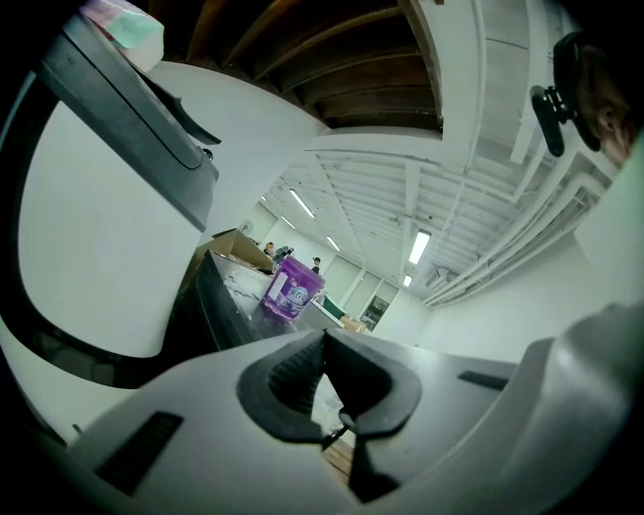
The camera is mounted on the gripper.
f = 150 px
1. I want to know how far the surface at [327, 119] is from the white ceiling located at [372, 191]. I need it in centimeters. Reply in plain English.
Taking depth into account, the surface at [327, 119] and the white ceiling located at [372, 191] are 133.1 centimeters apart.
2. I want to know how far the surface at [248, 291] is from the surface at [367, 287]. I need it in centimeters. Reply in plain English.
Taking depth into account, the surface at [248, 291] and the surface at [367, 287] are 501.7 centimeters apart.
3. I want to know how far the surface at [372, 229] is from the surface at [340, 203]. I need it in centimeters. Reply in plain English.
Taking depth into account, the surface at [372, 229] and the surface at [340, 203] are 97.2 centimeters apart.
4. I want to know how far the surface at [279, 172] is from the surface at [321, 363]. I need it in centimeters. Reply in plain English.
Taking depth into account, the surface at [279, 172] and the surface at [321, 363] are 177.7 centimeters apart.
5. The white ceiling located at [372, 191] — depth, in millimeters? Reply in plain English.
In this image, the depth of the white ceiling located at [372, 191] is roughly 2352 millimeters.
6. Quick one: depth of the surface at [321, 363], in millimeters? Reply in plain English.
Looking through the camera, the surface at [321, 363] is about 97 millimeters away.
